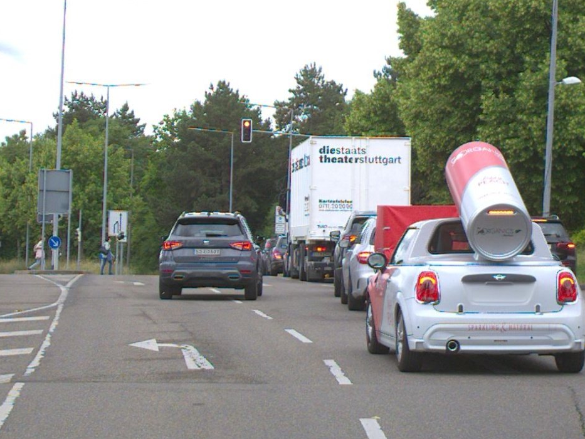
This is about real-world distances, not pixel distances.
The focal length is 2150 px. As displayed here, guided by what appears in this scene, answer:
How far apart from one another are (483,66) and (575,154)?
12.3 ft

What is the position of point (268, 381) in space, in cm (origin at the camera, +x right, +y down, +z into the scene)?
(-20, 136, 1805)

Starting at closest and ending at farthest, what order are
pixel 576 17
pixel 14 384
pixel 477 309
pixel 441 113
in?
pixel 14 384 < pixel 477 309 < pixel 576 17 < pixel 441 113

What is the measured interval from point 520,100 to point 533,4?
2.78m

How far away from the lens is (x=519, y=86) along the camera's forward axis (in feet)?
207

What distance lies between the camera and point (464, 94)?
2560 inches

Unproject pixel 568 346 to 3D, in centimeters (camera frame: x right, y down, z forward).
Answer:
(245, 112, 1913)

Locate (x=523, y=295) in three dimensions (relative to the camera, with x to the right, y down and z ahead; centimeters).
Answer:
(206, 68, 1925)

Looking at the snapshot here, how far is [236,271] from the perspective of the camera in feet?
120

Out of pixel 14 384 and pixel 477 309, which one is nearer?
pixel 14 384

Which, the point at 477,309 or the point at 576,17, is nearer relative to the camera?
the point at 477,309

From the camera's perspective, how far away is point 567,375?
19.3 meters

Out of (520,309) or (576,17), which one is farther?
(576,17)

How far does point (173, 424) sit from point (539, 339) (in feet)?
18.1

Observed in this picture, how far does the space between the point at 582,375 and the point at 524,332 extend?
0.70 m

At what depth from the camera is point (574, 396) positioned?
1721cm

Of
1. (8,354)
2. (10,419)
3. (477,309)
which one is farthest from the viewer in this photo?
(8,354)

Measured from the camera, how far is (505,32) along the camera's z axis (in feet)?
208

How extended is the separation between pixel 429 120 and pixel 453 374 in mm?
47807

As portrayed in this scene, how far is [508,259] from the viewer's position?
19.2m

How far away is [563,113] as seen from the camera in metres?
61.3

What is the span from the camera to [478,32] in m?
63.2

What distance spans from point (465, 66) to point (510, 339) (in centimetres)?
4433
